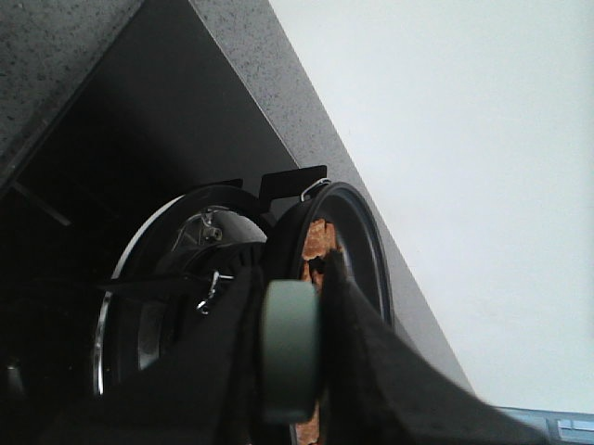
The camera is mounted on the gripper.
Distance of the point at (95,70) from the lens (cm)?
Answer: 22.3
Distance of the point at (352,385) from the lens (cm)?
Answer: 7.6
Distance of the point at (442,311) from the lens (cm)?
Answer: 78.6
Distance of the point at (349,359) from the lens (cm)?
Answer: 8.3
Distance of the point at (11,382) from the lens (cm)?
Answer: 17.2
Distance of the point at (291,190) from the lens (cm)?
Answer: 29.4
